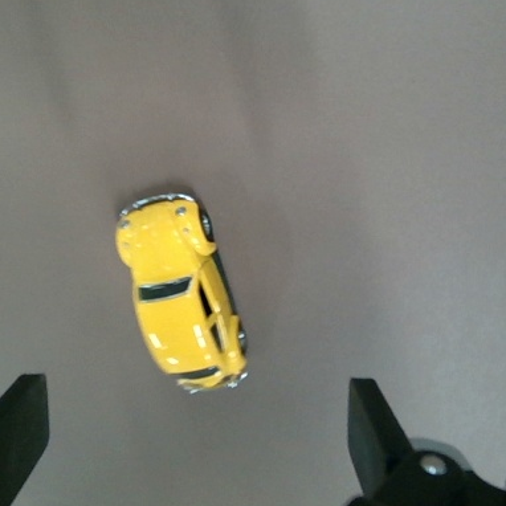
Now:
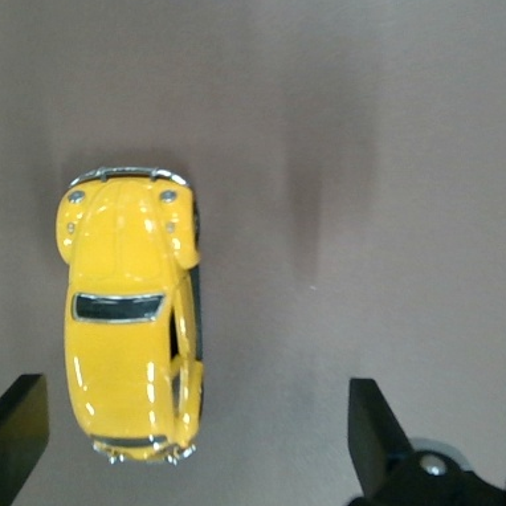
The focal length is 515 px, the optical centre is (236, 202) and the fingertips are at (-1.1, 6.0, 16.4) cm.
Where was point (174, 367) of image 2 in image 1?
[210, 321]
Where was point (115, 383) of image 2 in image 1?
[176, 339]
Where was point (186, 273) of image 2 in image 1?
[207, 258]
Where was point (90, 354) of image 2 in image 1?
[156, 323]
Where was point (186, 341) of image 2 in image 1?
[216, 302]
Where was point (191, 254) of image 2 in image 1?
[206, 245]
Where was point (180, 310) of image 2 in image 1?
[207, 283]
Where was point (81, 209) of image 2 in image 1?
[129, 231]
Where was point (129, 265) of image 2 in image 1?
[166, 261]
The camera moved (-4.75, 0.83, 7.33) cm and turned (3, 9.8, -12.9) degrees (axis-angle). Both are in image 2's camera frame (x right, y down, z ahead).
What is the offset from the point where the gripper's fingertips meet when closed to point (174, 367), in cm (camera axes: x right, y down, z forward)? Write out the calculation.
Same point in image 1: (210, 321)
Lens distortion: small
Corrected for the turn = (210, 321) rotated by (-3, -9.8, 12.9) degrees = (89, 334)
Disparity in x = 89 - 174 = -85 px
Pixels from centre = 89 - 236 = -147 px
Depth = (focal length * move right - pixels from centre * move ahead) / disparity = (515 * (-4.75) - (-147) * 7.33) / (-85) = (-2446.25 - (-1077.51)) / (-85) = -1368.74 / (-85) = 16.1 cm
Right of the camera = (x - centre x) * depth / focal length = (174 - 236) * 16.1 / 515 = -1.9 cm
Down from the camera = (y - centre y) * depth / focal length = (367 - 202) * 16.1 / 515 = 5.2 cm
Offset = (right, down, depth) - fingertips = (-1.9, 5.2, 16.1) - (-1.1, 6.0, 16.4) = (-0.8, -0.8, -0.3) cm
Is that point where the fingertips would close? yes
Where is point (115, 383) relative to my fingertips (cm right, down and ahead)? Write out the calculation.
Same point in image 1: (176, 339)
Lens distortion: small
Corrected for the turn = (176, 339) rotated by (-3, -9.8, 12.9) degrees = (49, 346)
Disparity in x = 49 - 115 = -66 px
Pixels from centre = 49 - 236 = -187 px
Depth = (focal length * move right - pixels from centre * move ahead) / disparity = (515 * (-4.75) - (-187) * 7.33) / (-66) = (-2446.25 - (-1370.71)) / (-66) = -1075.54 / (-66) = 16.3 cm
Right of the camera = (x - centre x) * depth / focal length = (115 - 236) * 16.3 / 515 = -3.8 cm
Down from the camera = (y - centre y) * depth / focal length = (383 - 202) * 16.3 / 515 = 5.7 cm
Offset = (right, down, depth) - fingertips = (-3.8, 5.7, 16.3) - (-1.1, 6.0, 16.4) = (-2.7, -0.3, -0.1) cm
Is that point where the fingertips would close? maybe
